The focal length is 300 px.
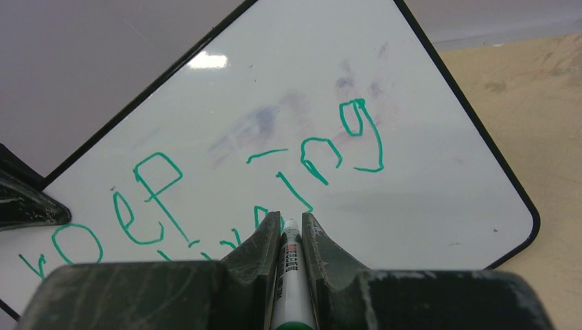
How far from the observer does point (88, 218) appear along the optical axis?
0.239 metres

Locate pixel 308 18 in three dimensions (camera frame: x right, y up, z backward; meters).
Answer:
(0.008, 0.104, -0.205)

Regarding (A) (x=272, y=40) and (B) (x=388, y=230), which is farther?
(B) (x=388, y=230)

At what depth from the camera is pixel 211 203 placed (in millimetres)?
233

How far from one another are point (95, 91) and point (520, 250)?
83.2cm

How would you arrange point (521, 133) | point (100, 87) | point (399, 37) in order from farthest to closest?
point (100, 87)
point (521, 133)
point (399, 37)

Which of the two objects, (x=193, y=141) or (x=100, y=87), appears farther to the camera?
(x=100, y=87)

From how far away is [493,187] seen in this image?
22.1 centimetres

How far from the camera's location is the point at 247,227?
23.8 cm

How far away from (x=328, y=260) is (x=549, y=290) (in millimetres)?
257

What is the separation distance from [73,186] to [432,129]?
0.278 metres

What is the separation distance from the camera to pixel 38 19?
1.975 feet

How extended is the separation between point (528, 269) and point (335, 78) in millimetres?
229

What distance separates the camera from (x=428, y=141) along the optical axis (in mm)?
216

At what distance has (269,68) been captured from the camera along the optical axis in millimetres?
212

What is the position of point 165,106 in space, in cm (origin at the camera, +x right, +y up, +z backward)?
(-9.7, 4.6, -21.9)

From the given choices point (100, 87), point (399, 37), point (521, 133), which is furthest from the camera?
point (100, 87)

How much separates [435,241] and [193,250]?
0.639 ft

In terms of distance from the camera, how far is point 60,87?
2.101 feet

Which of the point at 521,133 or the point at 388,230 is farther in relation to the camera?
the point at 521,133

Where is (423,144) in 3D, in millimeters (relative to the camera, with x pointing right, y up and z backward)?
(92, 18, -216)

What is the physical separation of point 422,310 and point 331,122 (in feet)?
0.625

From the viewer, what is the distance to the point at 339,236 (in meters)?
0.236
